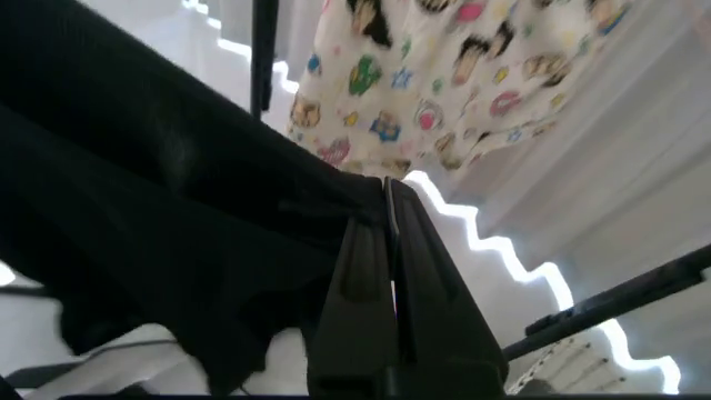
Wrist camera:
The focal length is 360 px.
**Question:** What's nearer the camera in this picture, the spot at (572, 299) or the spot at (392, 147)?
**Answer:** The spot at (392, 147)

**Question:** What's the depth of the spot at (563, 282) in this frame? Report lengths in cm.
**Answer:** Approx. 114.0cm

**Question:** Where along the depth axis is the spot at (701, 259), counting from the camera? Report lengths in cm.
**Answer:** Approx. 39.4cm

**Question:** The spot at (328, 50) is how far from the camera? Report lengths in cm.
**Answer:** Approx. 36.5cm

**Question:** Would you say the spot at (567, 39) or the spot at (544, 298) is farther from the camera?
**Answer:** The spot at (544, 298)

